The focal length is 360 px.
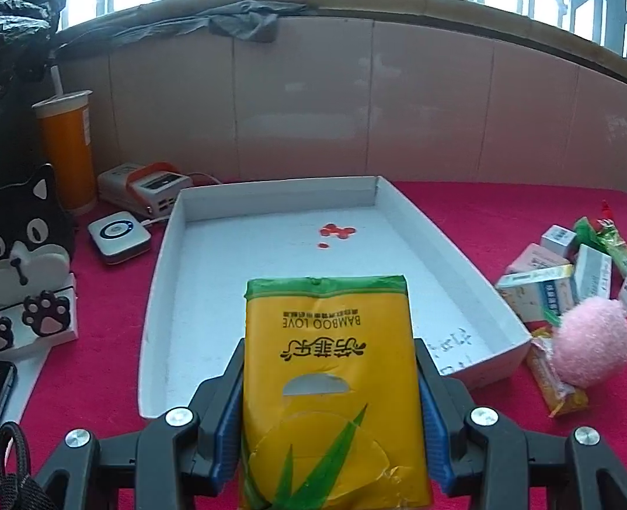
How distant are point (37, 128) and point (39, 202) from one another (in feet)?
0.63

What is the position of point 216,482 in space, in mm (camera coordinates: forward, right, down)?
(65, -22, 50)

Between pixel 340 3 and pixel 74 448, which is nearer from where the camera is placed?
pixel 74 448

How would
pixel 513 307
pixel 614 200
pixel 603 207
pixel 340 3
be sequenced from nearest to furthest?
1. pixel 513 307
2. pixel 603 207
3. pixel 340 3
4. pixel 614 200

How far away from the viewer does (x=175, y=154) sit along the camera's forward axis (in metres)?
0.51

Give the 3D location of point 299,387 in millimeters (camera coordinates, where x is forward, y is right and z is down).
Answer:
(91, -4, 35)

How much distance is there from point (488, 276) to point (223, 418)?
0.33m

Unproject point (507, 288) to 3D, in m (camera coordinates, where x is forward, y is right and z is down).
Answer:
(0.268, 0.161, 0.029)

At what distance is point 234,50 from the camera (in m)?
0.44

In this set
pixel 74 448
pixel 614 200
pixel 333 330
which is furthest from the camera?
pixel 614 200

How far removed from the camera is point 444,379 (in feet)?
0.30

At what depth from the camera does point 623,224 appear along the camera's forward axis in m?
0.45

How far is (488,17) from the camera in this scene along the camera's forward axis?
0.45 m

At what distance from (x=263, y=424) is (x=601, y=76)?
0.78 m

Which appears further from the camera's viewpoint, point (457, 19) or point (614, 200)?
point (614, 200)

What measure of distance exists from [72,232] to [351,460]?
0.34 meters

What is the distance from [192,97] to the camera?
469 millimetres

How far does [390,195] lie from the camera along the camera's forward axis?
42.4 cm

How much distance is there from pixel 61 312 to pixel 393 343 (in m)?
0.27

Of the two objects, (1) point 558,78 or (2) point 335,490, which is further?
(1) point 558,78

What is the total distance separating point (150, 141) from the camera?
49.6 centimetres

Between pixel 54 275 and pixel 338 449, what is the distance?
1.070ft

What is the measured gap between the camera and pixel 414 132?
518 mm
